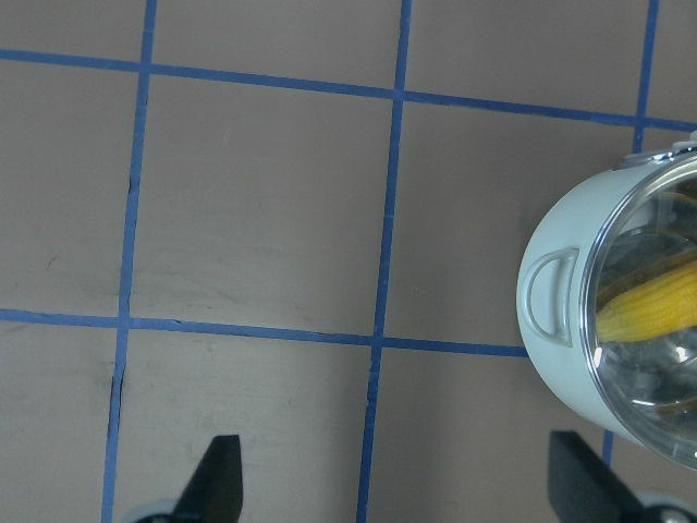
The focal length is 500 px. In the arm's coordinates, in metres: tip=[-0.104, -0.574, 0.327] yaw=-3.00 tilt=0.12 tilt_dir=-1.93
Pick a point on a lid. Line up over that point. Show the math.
Lid: pixel (639, 277)
Going straight down, the gripper lands at: (345, 323)
Gap right in the image ≈ 0.259 m
Gap up in the image ≈ 0.042 m
Image right, in the arm's axes = (cos(yaw), sin(yaw)) = (cos(-3.00), sin(-3.00)) = (-0.990, -0.141)
Image up, in the arm's axes = (-sin(yaw), cos(yaw)) = (0.141, -0.990)
Move = gap right × image right + gap up × image up = 0.259 × (-0.990, -0.141) + 0.042 × (0.141, -0.990) = (-0.250, -0.078) m
New position = tip + move = (-0.104, -0.574) + (-0.250, -0.078) = (-0.354, -0.652) m
Distance to move = √((-0.250)² + (-0.078)²) = 0.262 m
Already lined up (within 0.02 m)? 0.262 ≥ 0.02, so no
